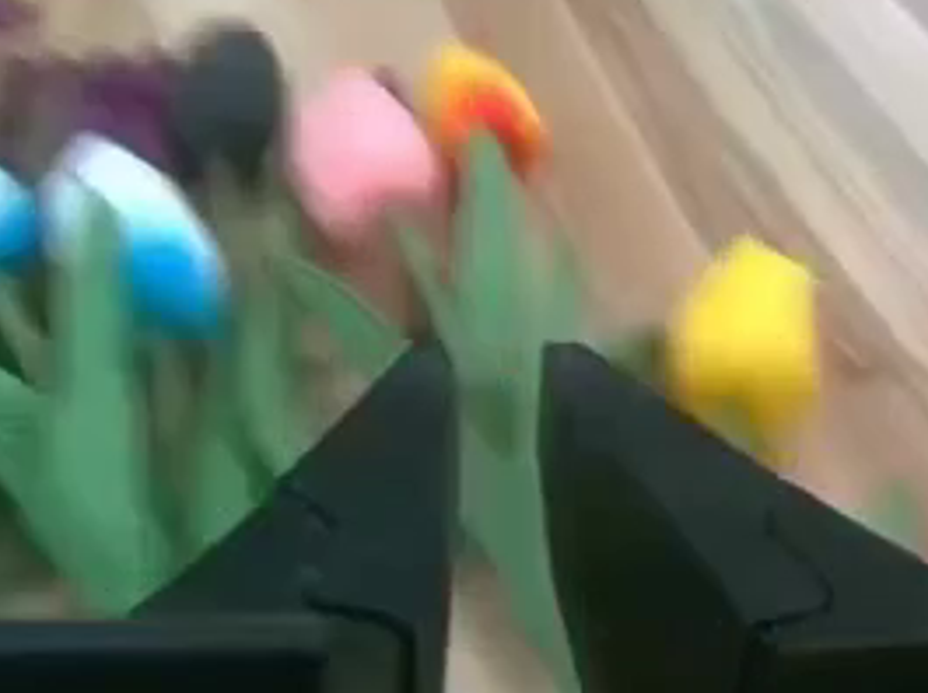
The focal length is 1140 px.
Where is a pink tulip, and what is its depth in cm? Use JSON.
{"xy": [365, 166], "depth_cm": 26.9}
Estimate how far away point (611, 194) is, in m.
0.321
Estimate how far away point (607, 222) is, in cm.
31.2
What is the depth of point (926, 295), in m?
0.304
